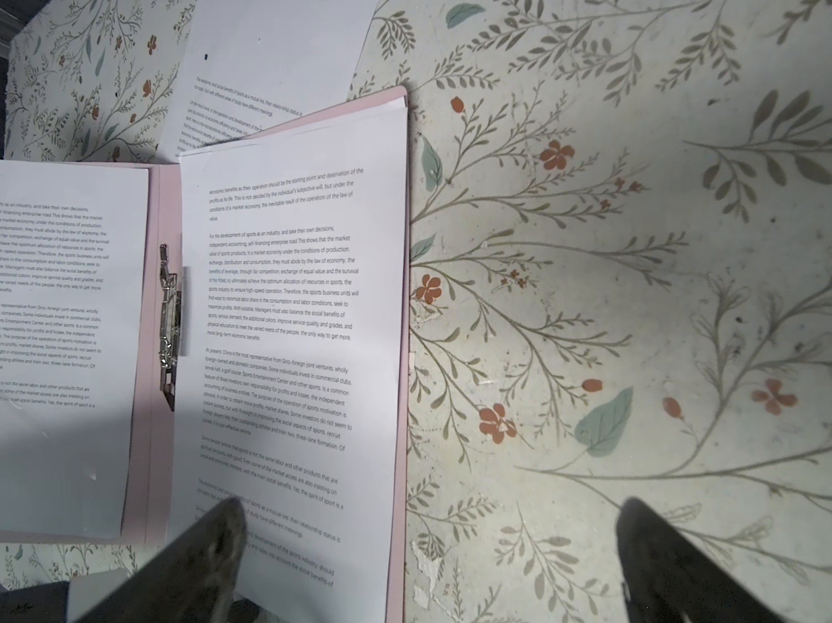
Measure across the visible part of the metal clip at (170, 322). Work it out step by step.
Real size ≈ 10.5 cm
Opposite edges: (170, 272), (170, 409)
Size in the image = 409 − 272 = 137 px
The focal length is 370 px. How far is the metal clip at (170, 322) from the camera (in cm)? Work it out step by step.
Depth = focal length × real size / size in the image = 370 × 10.5 / 137 = 28.4 cm
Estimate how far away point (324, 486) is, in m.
0.23
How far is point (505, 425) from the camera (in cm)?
18.5
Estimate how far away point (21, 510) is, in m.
0.32
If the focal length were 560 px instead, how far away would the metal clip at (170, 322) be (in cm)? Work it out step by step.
Depth = focal length × real size / size in the image = 560 × 10.5 / 137 = 42.9 cm
